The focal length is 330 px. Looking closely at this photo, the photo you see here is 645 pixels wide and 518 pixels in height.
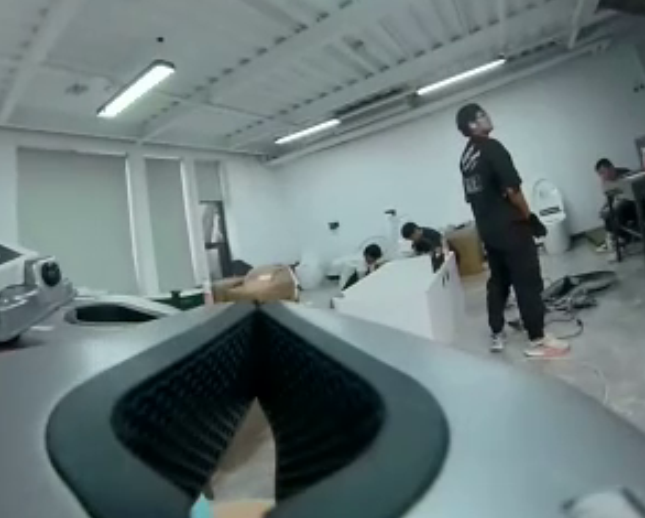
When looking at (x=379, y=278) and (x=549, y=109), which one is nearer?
(x=379, y=278)

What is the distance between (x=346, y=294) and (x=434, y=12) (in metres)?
2.786

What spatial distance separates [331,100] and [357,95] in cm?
39.5

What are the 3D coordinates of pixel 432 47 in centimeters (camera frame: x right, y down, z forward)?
(145.2, -244.2, 345.1)

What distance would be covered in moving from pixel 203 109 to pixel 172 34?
173.8 centimetres

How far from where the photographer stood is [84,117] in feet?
10.175

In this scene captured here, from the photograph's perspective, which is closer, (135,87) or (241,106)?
(135,87)

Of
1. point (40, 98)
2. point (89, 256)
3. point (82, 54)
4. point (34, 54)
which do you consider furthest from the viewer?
point (89, 256)

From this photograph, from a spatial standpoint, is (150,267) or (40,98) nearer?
(40,98)

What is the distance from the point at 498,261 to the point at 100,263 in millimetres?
4143

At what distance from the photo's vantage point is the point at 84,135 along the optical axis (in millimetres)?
3341

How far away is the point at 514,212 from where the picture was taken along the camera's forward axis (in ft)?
6.854

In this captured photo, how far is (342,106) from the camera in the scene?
450.3 cm

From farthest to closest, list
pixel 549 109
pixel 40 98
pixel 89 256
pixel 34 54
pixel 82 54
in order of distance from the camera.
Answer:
pixel 549 109, pixel 89 256, pixel 40 98, pixel 82 54, pixel 34 54

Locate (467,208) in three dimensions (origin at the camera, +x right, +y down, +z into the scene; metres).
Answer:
(2.213, -0.667, 4.984)

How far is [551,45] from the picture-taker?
3727 mm

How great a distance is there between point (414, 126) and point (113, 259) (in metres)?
4.784

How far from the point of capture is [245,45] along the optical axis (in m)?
2.511

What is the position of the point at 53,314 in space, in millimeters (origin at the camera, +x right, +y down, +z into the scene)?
(-173, 50, 188)

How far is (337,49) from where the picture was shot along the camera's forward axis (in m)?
3.012

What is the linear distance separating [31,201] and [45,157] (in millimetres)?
564

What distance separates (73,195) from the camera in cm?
333.4

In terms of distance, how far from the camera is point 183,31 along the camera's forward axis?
6.738 ft
